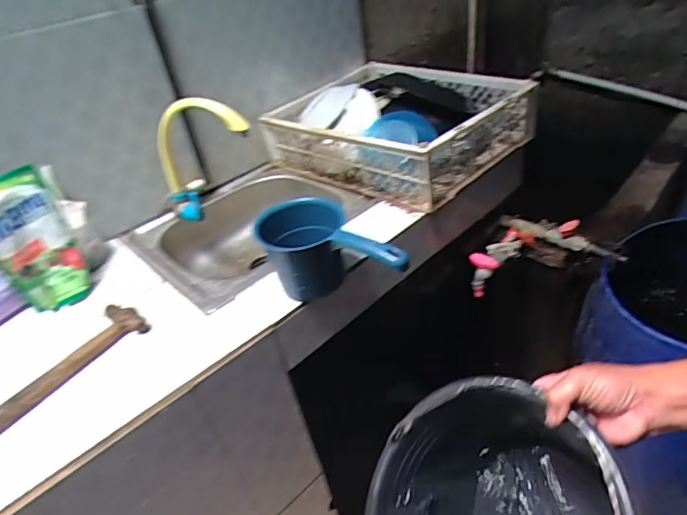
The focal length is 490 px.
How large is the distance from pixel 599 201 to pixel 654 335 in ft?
2.19

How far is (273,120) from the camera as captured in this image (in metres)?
1.10

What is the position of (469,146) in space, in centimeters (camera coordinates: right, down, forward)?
(24.8, -21.7, 93.9)

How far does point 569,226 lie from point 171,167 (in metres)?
0.83

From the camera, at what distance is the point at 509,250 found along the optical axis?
3.352ft

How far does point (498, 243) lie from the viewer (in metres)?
1.03

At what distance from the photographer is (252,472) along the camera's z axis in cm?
84.7

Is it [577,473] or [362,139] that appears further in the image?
[362,139]

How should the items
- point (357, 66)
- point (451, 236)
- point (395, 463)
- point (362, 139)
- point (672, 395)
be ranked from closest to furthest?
point (672, 395) → point (395, 463) → point (362, 139) → point (451, 236) → point (357, 66)

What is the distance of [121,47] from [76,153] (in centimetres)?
21.9

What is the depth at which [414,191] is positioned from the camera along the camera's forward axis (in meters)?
0.91

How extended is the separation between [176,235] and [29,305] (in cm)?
30.1

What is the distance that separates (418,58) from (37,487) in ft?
3.82

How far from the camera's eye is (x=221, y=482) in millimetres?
816

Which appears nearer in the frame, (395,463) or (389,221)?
(395,463)

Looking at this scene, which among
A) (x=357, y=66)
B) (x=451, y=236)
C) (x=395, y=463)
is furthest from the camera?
(x=357, y=66)

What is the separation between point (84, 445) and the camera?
2.139 feet

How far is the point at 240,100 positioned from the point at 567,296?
0.92 metres

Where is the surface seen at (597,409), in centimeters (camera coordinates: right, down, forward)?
(25.1, 15.0, 46.6)

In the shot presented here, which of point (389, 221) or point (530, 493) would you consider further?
point (389, 221)

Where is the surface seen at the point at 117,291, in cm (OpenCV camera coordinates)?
(-39.0, 5.8, 86.3)

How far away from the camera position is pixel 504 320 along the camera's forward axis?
1290mm

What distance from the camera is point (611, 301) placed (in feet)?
2.84
